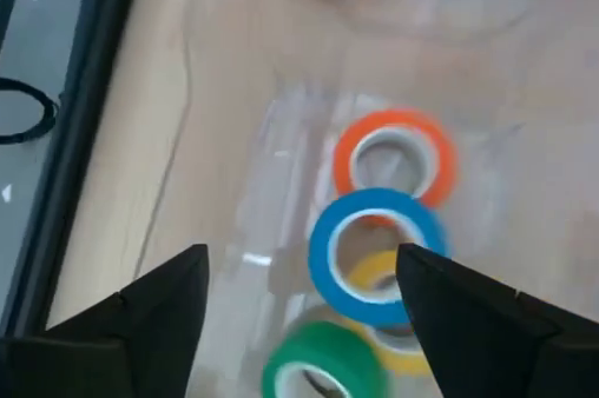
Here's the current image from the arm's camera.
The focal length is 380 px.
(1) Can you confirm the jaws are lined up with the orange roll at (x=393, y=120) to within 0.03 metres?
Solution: Nope.
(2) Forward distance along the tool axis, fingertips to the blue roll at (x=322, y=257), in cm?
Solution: Around 5.6 centimetres.
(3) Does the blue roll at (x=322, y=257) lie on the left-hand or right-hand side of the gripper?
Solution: Right.
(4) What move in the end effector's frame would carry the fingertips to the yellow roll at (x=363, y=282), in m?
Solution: 0.036 metres right, 0.047 metres down, 0.057 metres forward.
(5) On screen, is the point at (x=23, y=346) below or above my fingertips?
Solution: Below.
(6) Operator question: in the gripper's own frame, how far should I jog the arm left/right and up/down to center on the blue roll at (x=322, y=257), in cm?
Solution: 1.5 centimetres right, 3.3 centimetres down.
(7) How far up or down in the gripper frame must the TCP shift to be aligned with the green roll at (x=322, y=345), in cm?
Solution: 7.6 centimetres down.
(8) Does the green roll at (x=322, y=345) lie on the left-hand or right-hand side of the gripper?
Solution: Right.
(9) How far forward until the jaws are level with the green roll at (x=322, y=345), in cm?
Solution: Around 4.8 centimetres.
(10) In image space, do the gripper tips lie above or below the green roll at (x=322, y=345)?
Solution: Above.
